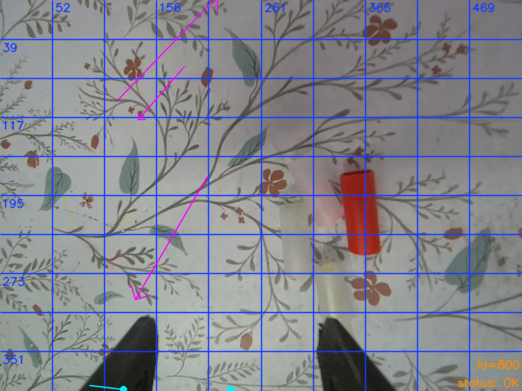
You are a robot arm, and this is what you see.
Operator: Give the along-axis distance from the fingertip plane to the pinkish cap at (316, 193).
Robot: 7.3 centimetres
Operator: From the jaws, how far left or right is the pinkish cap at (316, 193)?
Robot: right 4.5 centimetres
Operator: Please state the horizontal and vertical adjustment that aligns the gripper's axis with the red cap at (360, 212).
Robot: right 6.1 centimetres / up 0.9 centimetres
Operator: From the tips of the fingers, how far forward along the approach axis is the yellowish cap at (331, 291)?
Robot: 5.3 centimetres
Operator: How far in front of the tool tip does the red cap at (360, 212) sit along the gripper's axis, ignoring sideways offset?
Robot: 5.4 centimetres
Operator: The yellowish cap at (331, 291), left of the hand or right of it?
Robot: right
